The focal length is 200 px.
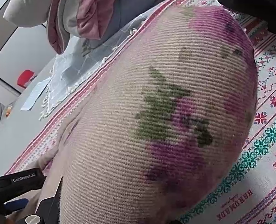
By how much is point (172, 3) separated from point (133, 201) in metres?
0.559

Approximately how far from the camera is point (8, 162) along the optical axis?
0.641 metres

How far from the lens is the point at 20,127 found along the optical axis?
82.2 cm

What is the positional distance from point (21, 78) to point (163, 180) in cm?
210.1

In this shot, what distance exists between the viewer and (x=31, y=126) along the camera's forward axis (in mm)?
695

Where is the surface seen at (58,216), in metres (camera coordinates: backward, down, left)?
(-0.072, 0.045, 0.033)

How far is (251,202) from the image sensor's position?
0.129 meters

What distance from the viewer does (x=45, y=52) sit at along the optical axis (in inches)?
77.07

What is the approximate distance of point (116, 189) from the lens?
0.183ft

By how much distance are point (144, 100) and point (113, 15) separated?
1.893 feet

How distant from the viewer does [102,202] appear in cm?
5.6

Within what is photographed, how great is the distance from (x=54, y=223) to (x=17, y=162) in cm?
57.2

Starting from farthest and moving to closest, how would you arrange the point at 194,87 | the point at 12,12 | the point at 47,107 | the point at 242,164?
the point at 47,107, the point at 12,12, the point at 242,164, the point at 194,87

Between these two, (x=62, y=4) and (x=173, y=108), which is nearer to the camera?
(x=173, y=108)

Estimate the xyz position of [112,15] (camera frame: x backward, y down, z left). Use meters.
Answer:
(-0.543, -0.293, 0.065)

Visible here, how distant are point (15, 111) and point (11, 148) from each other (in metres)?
0.579

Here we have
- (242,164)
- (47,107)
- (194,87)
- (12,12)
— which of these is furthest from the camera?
(47,107)

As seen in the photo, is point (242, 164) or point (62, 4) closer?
point (242, 164)

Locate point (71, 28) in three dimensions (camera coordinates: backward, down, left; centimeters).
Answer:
(-54.3, -25.9, 19.2)

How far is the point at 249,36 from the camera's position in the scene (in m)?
0.253

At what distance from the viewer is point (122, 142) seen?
2.24 inches

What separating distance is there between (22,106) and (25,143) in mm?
555

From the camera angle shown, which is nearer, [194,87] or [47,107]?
[194,87]
